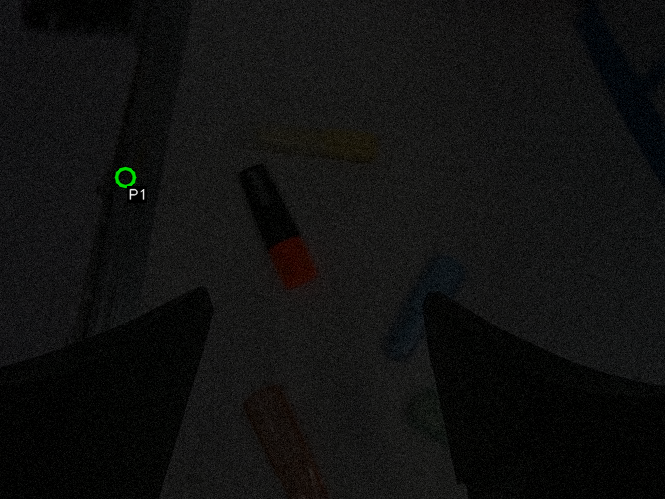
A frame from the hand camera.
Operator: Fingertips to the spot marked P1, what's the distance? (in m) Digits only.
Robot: 0.273
